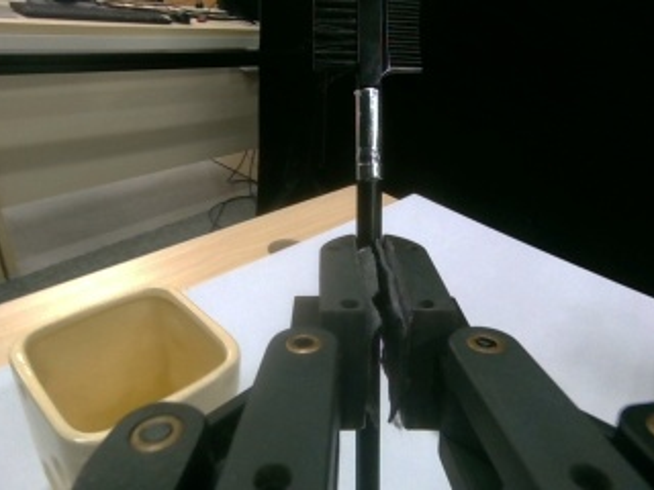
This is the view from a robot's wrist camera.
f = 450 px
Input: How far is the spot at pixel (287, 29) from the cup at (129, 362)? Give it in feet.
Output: Approximately 4.1 ft
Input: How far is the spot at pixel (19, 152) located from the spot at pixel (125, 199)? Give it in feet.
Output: Approximately 2.2 ft
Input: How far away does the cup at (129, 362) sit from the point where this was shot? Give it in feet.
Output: Approximately 0.8 ft
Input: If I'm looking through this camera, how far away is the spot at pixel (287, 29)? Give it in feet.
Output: Approximately 4.2 ft
